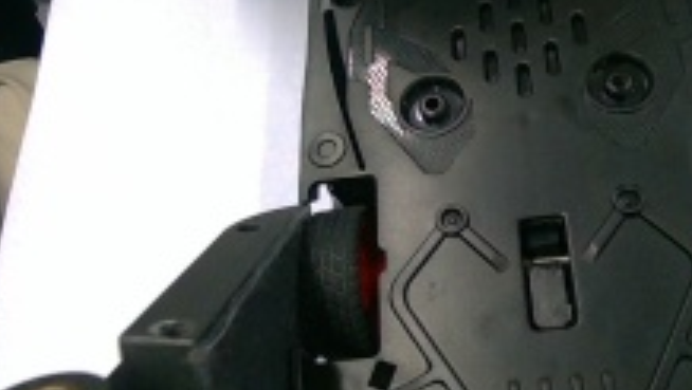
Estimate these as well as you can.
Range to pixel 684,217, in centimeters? 7.8 centimeters.
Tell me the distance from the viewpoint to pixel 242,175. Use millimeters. 141 millimeters.
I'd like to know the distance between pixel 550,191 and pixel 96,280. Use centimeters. 9.1 centimeters.
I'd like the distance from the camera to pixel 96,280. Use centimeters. 13.8 centimeters.
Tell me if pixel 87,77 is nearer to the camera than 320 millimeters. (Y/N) Y.
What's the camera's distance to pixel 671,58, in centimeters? 8.6 centimeters.
